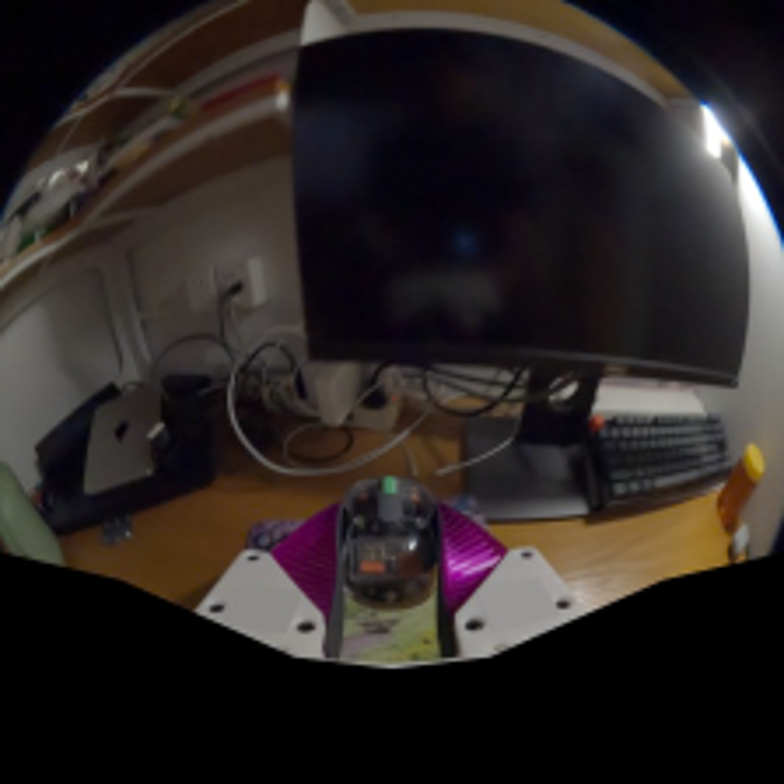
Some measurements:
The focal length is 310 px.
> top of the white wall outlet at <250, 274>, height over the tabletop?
Its top is 9.7 inches up.
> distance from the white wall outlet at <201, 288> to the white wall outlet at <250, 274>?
I get 4.9 inches.
